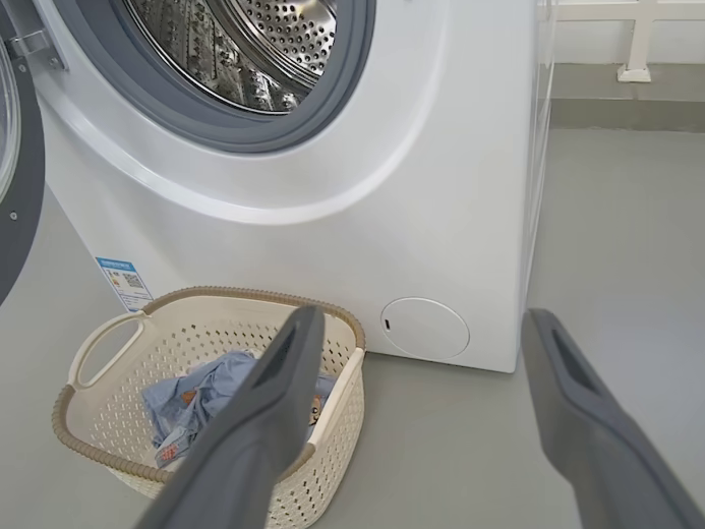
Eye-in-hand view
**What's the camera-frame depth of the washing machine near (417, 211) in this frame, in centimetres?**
Estimated at 46.4cm.

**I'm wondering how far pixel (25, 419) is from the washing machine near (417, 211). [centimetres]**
About 57.4cm apart.

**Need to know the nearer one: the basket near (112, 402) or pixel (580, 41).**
The basket near (112, 402) sits closer.

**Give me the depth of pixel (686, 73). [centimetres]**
Around 106.2cm.

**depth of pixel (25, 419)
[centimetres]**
Somewhere near 68.0cm.

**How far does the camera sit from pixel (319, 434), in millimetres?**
The depth is 403mm.

